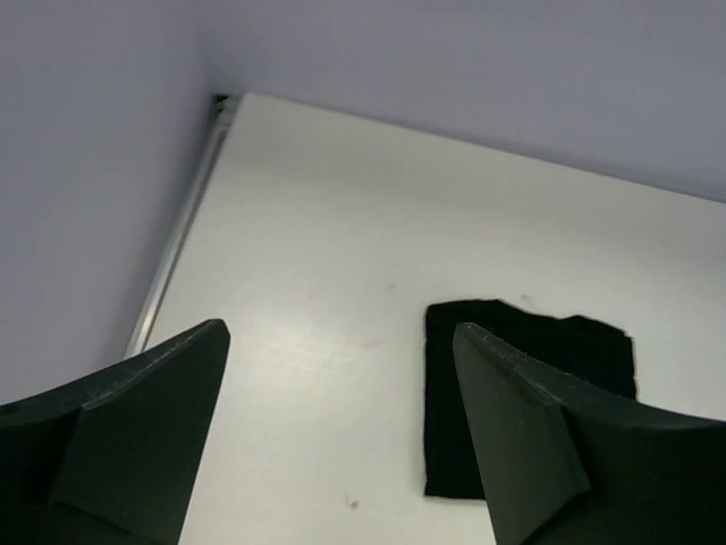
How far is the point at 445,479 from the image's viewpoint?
1.703 feet

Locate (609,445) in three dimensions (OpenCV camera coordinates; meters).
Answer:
(0.035, 0.023, 0.060)

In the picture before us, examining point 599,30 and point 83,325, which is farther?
point 599,30

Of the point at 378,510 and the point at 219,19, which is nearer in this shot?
the point at 378,510

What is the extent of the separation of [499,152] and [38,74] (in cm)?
63.1

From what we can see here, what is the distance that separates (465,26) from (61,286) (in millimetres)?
563

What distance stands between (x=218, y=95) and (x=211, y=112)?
36mm

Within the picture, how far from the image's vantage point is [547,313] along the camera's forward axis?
625 millimetres

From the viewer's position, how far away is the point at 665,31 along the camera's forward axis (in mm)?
534

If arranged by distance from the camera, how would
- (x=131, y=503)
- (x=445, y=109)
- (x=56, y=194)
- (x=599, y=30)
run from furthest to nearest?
1. (x=445, y=109)
2. (x=599, y=30)
3. (x=56, y=194)
4. (x=131, y=503)

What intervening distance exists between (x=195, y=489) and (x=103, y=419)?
1.592 ft

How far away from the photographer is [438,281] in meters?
0.628

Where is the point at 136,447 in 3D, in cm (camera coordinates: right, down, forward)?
(-4.3, 3.3, 8.5)

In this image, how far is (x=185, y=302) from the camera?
0.576m

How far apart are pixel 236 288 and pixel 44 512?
54.4 cm

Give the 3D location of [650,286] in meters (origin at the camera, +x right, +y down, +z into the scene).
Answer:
(0.441, 0.010, 0.663)

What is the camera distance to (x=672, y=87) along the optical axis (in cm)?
60.0

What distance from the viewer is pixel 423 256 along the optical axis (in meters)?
0.641

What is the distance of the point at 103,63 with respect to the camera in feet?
1.401

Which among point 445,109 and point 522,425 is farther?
point 445,109

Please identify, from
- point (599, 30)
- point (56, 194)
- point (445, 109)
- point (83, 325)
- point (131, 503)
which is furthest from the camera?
point (445, 109)

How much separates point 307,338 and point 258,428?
0.124 meters

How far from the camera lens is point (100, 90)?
16.96 inches
